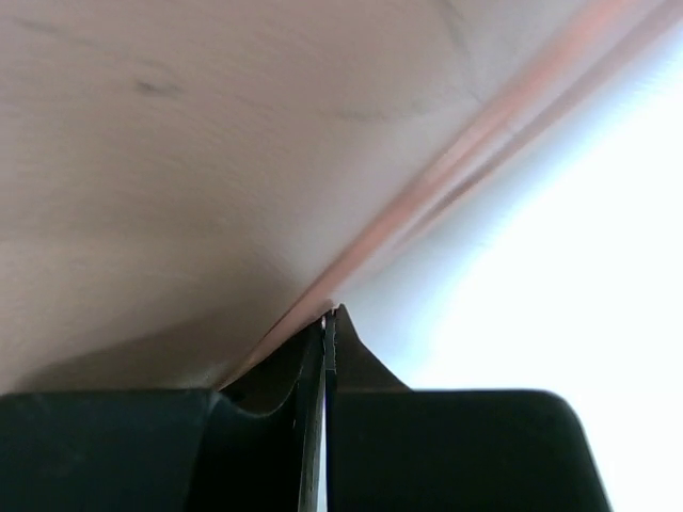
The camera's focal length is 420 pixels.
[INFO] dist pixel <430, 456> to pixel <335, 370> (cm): 5.9
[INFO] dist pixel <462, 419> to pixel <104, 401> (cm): 2.8
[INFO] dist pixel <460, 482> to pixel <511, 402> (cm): 0.8
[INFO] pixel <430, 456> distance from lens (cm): 3.0
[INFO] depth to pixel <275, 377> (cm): 8.4
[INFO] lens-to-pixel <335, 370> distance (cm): 8.8
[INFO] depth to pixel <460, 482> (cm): 2.9
